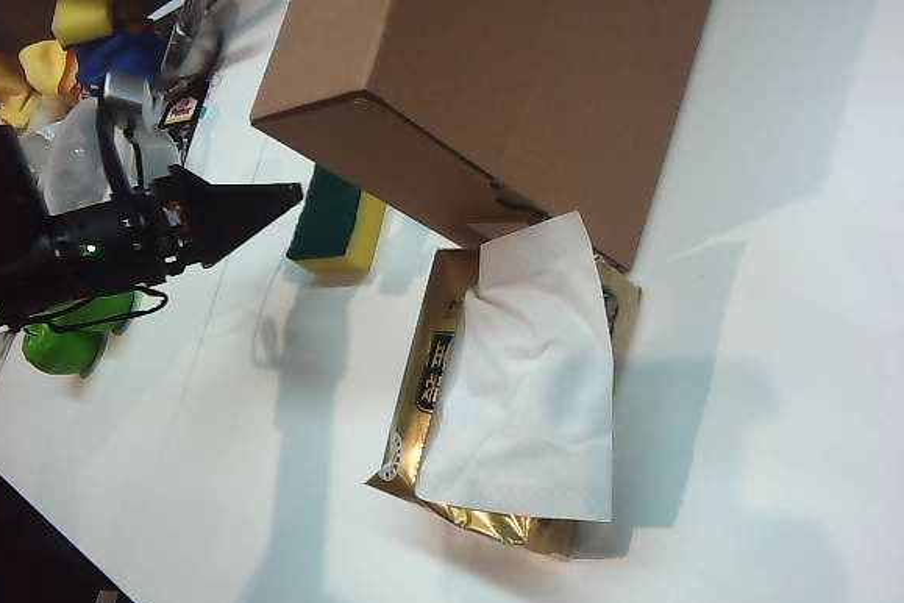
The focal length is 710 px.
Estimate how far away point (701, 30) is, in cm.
35.9
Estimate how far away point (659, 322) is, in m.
0.335
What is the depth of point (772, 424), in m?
0.286
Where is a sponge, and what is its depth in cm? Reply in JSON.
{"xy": [336, 235], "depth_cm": 50.6}
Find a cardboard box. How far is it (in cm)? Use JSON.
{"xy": [475, 113], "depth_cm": 27.1}
